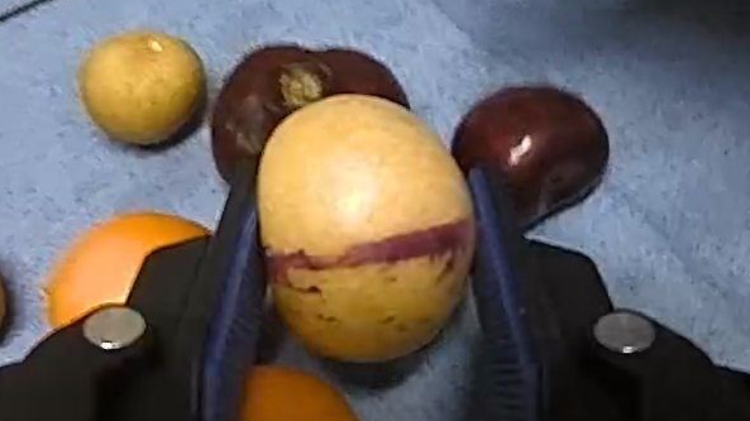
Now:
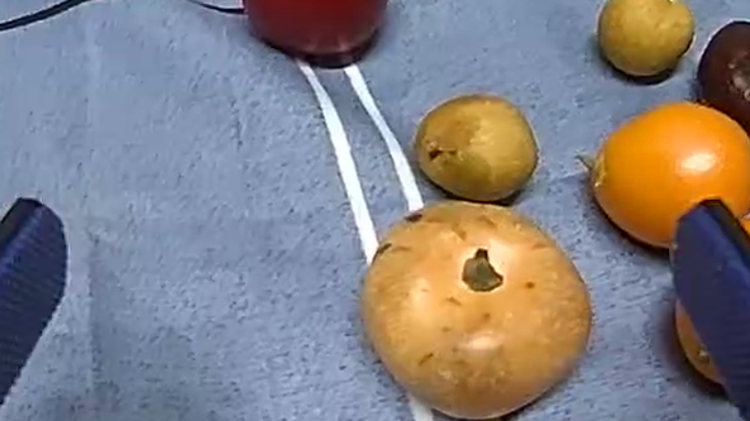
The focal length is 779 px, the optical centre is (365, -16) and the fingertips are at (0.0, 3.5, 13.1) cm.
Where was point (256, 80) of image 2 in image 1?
out of view
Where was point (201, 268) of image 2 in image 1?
out of view
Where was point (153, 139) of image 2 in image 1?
out of view
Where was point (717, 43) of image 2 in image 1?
[232, 84]
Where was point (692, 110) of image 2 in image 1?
[133, 216]
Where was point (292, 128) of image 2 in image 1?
out of view
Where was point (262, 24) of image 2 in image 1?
out of view
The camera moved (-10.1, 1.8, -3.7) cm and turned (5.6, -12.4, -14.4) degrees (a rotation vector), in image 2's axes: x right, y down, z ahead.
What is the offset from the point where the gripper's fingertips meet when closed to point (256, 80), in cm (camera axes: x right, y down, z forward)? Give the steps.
Same point in image 1: out of view, so can't triangulate
Estimated depth: about 20.5 cm
Right of the camera = (x - centre x) * depth / focal length = (256 - 365) * 20.5 / 779 = -2.9 cm
Down from the camera = (y - centre y) * depth / focal length = (80 - (-16)) * 20.5 / 779 = 2.5 cm
From the fingertips = (right, down, depth) - fingertips = (-2.9, 2.5, 20.5) - (0.0, 3.5, 13.1) = (-2.9, -1.0, 7.4) cm
Between the fingers? no
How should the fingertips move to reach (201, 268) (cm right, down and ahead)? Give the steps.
Same point in image 1: out of view, so can't triangulate
Estimated depth: about 16.6 cm
Right of the camera: about -3.7 cm
Down from the camera: about 6.5 cm
From the fingertips = (right, down, depth) - fingertips = (-3.7, 6.5, 16.6) - (0.0, 3.5, 13.1) = (-3.7, 3.0, 3.5) cm
Between the fingers? no
